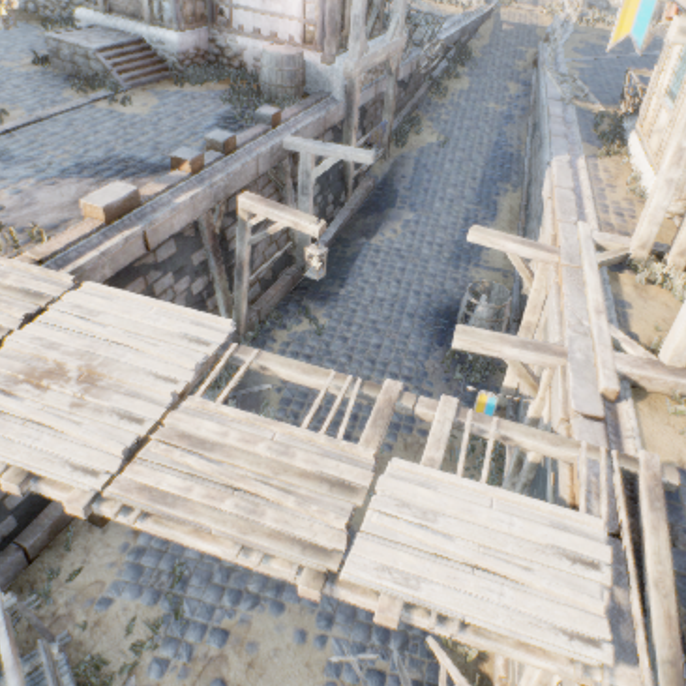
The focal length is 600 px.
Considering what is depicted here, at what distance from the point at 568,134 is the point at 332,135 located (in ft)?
18.6

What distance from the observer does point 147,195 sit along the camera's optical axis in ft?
31.0

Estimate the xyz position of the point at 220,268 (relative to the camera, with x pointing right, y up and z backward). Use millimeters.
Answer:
(-2193, 1399, -11078)

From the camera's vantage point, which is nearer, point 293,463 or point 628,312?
point 293,463

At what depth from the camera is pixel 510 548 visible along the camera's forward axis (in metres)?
5.05

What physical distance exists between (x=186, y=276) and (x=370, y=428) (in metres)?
5.67

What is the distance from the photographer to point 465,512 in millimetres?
5294

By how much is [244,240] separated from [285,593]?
5502 mm

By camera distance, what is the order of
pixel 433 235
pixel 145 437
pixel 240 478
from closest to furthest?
pixel 240 478 < pixel 145 437 < pixel 433 235

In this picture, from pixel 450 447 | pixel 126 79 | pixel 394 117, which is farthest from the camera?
pixel 394 117

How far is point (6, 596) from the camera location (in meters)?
6.33

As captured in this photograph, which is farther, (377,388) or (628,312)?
(628,312)

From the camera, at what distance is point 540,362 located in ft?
23.9

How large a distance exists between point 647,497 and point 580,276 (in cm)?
388

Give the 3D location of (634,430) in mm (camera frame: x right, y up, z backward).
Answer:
(3177, -925, -6378)

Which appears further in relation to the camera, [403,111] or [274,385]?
[403,111]

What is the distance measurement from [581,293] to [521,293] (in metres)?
4.79

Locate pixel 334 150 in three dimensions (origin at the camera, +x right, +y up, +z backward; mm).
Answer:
(-132, 3813, -11538)

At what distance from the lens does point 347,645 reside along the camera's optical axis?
7980 millimetres

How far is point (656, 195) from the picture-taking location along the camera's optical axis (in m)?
8.31

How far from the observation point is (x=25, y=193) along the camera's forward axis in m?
9.58

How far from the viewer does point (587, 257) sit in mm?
8740

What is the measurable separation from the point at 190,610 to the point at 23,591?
2137 mm
